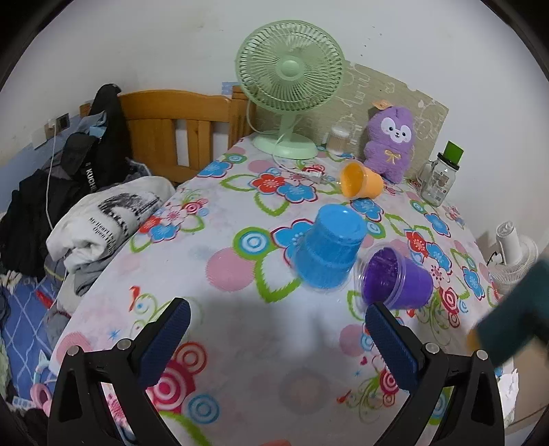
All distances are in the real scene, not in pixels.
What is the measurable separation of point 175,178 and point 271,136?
0.468 metres

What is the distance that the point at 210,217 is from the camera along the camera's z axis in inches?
11.49

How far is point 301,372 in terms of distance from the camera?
165 mm

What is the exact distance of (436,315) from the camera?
0.731 ft

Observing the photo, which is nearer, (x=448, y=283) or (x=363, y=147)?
(x=448, y=283)

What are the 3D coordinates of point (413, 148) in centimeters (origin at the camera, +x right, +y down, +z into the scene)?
(42.8, -28.4, 51.0)

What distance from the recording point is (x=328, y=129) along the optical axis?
0.559 meters

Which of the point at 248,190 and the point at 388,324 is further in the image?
the point at 248,190

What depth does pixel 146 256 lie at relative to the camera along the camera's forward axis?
224mm

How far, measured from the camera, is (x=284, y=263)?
0.254m

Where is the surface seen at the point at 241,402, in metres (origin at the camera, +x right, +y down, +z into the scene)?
(-0.029, 0.139, 0.138)

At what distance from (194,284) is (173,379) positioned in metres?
0.105

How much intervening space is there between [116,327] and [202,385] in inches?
4.22

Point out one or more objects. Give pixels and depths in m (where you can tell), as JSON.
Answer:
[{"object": "green fan", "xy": [290, 86], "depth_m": 0.330}, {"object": "table", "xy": [240, 343], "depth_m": 0.178}, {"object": "blue cup", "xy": [326, 250], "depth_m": 0.200}, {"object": "purple cup", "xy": [395, 281]}, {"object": "wooden chair", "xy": [178, 124], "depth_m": 0.622}, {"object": "orange cup", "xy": [360, 180], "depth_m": 0.355}]

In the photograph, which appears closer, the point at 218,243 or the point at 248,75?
the point at 218,243

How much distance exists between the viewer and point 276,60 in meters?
0.292

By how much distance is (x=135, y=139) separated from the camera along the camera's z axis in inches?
26.06

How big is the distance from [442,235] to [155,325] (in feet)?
1.726
